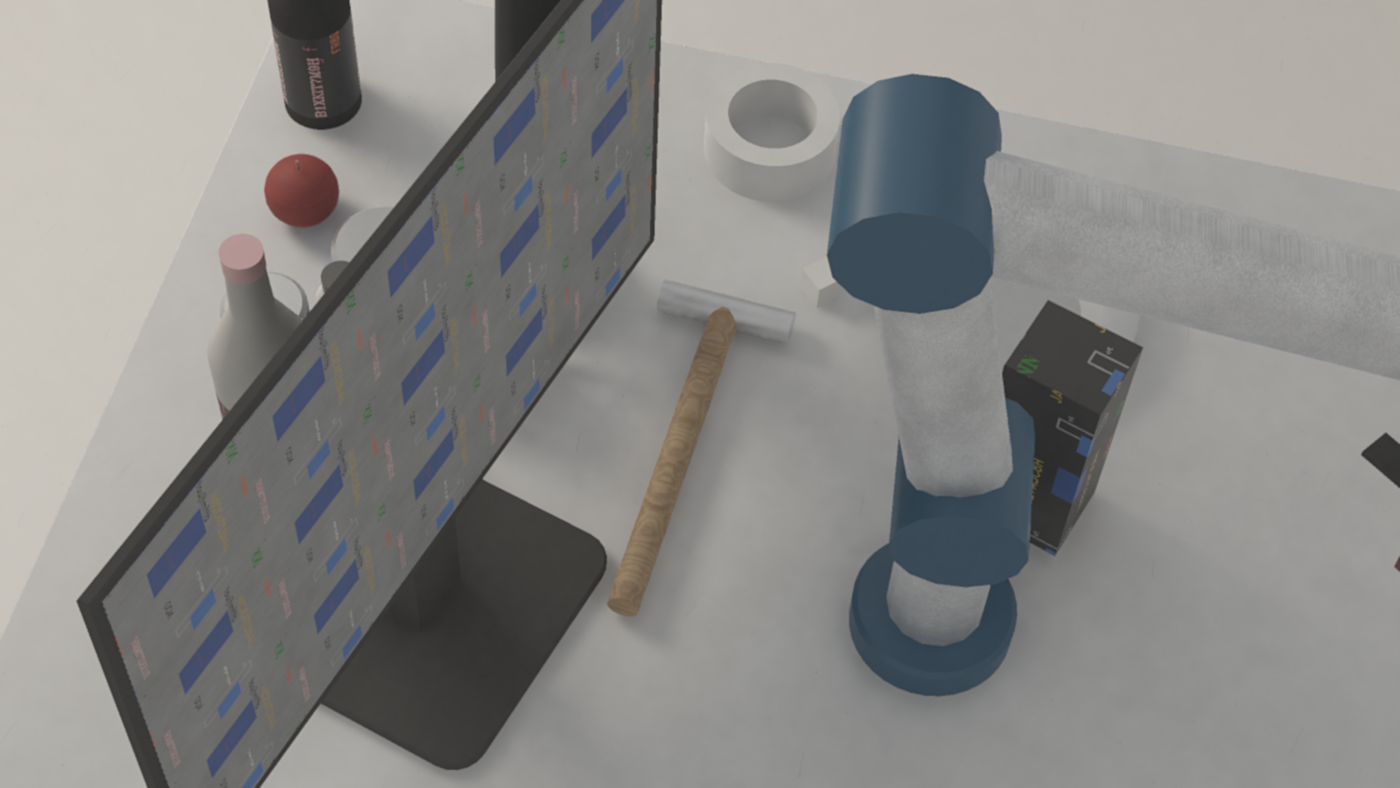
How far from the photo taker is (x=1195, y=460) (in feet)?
6.208

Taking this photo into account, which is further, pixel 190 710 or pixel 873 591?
pixel 873 591

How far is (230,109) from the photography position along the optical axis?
295.4cm

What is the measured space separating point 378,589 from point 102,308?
1.282 m

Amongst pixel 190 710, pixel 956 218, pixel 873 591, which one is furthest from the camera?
pixel 873 591

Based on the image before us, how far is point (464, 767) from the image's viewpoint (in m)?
1.720

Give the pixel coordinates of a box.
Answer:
[1068,411]

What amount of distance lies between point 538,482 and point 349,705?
0.238 metres

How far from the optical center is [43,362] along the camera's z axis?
8.980 feet

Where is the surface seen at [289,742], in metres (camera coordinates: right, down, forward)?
(-0.273, 0.232, 1.589)

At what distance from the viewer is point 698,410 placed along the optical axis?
1.874 m

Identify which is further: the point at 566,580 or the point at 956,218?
the point at 566,580

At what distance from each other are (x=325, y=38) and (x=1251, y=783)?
3.077 ft

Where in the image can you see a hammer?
[688, 420]

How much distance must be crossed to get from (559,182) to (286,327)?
23.0cm

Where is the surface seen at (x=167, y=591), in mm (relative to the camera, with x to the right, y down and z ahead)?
(-291, 108, 1306)

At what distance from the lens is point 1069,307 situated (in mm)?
1966

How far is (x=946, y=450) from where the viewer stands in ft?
5.035

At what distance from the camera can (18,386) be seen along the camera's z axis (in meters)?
2.718
